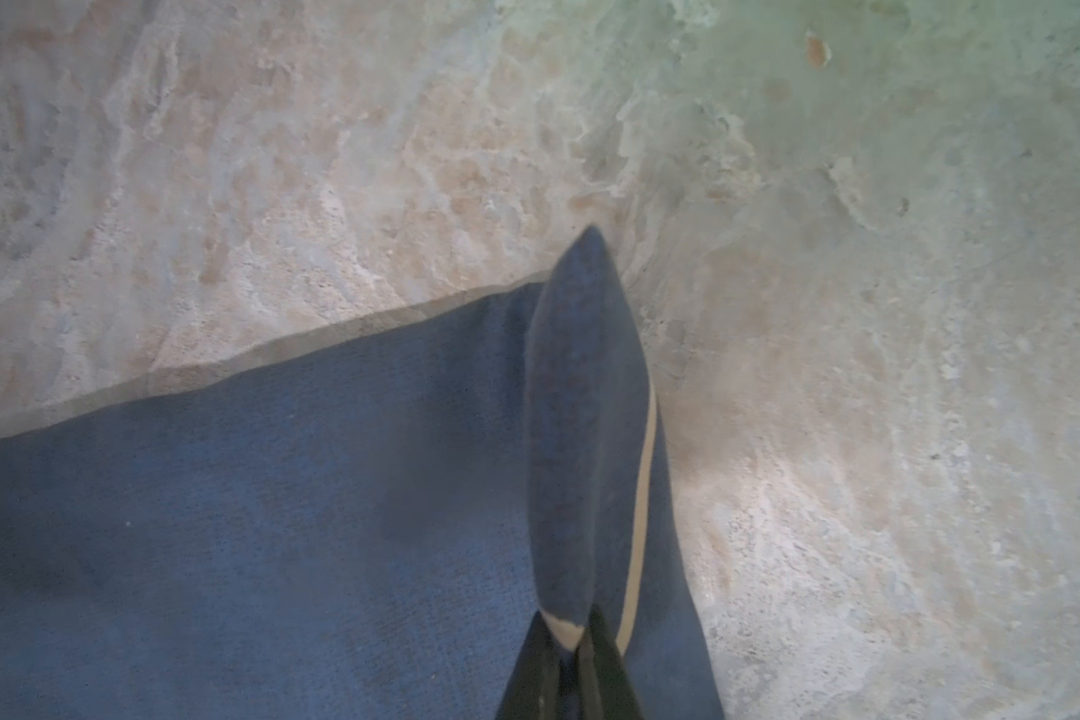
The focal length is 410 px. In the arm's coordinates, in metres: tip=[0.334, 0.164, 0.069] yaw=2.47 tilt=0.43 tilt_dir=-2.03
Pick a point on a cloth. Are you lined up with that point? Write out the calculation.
Cloth: at (283, 549)
Going straight down, the gripper lands at: (571, 618)
Offset right in the picture ~ -0.109 m
Offset up in the picture ~ -0.010 m (measured in the arm's xy plane; from this camera angle, the point appears above the landing spot)
Picture right, in the arm's axes = (cos(yaw), sin(yaw)) = (cos(2.47), sin(2.47)) = (-0.783, 0.622)
Picture up, in the arm's axes = (-sin(yaw), cos(yaw)) = (-0.622, -0.783)
Move = offset right * picture right + offset up * picture up = -0.109 * (-0.783, 0.622) + (-0.010) * (-0.622, -0.783) = (0.092, -0.060) m
Goal = tip + move = (0.334, 0.164) + (0.092, -0.060) = (0.426, 0.104) m
Length of the move = sqrt(0.092**2 + (-0.060)**2) = 0.110 m
Lined up (within 0.02 m)? 0.110 >= 0.02, so no
